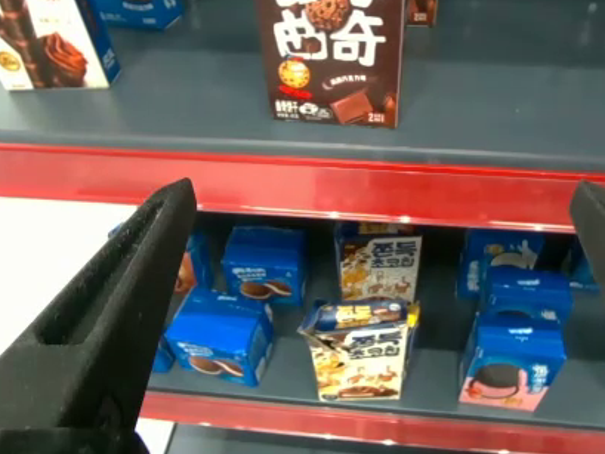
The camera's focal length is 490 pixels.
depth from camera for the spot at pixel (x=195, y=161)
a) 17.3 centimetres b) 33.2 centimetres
b
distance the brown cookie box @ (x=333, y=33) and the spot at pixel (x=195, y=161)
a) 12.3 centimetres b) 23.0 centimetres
a
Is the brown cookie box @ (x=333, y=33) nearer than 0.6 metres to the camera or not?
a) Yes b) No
a
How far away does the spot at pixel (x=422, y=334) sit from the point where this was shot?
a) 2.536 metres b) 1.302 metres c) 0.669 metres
c
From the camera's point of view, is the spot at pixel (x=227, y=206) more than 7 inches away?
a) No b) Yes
b
